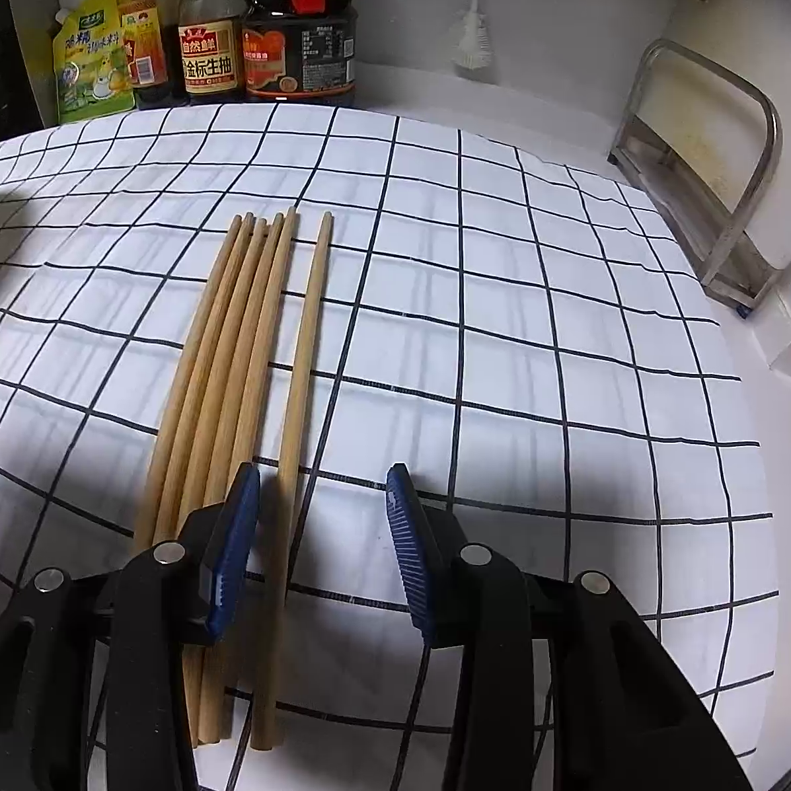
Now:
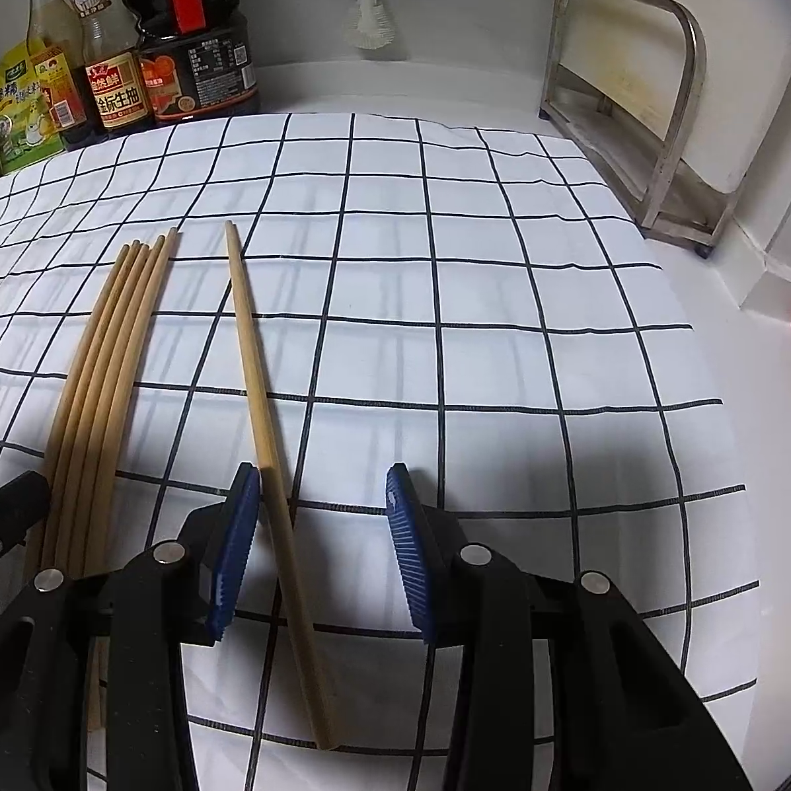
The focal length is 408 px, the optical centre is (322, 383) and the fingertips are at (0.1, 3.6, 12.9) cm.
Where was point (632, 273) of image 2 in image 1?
[698, 325]
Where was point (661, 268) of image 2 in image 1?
[719, 325]
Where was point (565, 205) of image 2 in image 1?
[646, 256]
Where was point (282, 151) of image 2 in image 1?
[394, 153]
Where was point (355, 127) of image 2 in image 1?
[463, 143]
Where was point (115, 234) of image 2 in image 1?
[219, 202]
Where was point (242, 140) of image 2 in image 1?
[351, 132]
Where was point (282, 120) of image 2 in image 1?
[391, 121]
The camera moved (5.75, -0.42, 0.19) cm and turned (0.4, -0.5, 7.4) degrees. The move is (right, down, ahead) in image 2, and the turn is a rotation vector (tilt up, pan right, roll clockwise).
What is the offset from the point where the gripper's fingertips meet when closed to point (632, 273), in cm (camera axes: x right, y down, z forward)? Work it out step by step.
In image 1: (698, 325)
Lens distortion: too large to triangulate
Depth by eye ≈ 15.4 cm
Right of the camera ≈ 15.5 cm
Down from the camera ≈ -5.5 cm
Offset = (right, down, depth) − fingertips = (15.5, -5.5, 15.4) − (0.1, 3.6, 12.9) = (15.4, -9.1, 2.5) cm
Would the fingertips close on that exact spot? no
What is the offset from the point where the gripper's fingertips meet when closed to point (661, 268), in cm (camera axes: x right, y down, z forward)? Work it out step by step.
In image 1: (719, 325)
Lens distortion: too large to triangulate
Depth by eye ≈ 14.9 cm
Right of the camera ≈ 17.5 cm
Down from the camera ≈ -6.0 cm
Offset = (right, down, depth) − fingertips = (17.5, -6.0, 14.9) − (0.1, 3.6, 12.9) = (17.4, -9.6, 2.0) cm
Would the fingertips close on that exact spot? no
